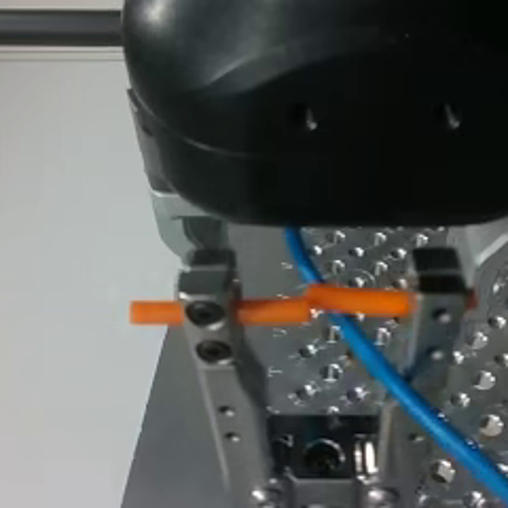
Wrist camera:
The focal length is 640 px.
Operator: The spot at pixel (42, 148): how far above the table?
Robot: 0.000 m.
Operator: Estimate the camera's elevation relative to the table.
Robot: 0.225 m.
